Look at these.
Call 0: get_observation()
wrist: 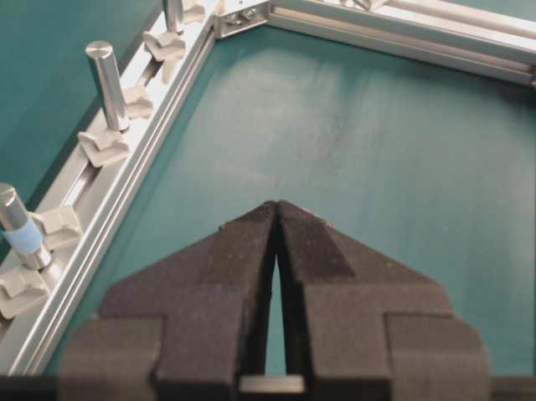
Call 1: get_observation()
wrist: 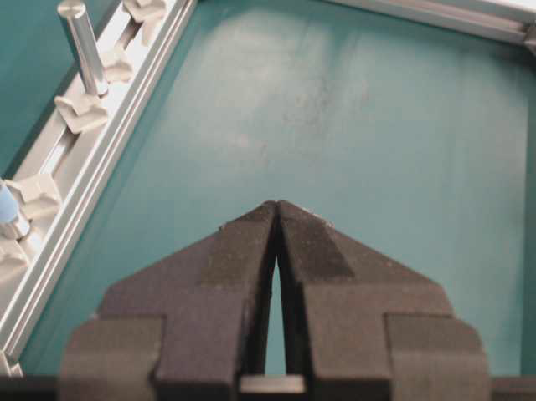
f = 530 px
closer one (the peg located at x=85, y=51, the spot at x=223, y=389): spot at x=223, y=389
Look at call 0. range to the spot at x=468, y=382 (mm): 68
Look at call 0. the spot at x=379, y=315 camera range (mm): 77
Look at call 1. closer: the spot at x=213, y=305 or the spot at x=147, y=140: spot at x=213, y=305
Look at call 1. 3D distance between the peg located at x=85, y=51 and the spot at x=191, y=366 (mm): 208
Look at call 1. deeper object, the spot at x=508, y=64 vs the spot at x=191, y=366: spot at x=508, y=64
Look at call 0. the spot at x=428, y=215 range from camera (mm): 293
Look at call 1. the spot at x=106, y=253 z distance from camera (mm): 257
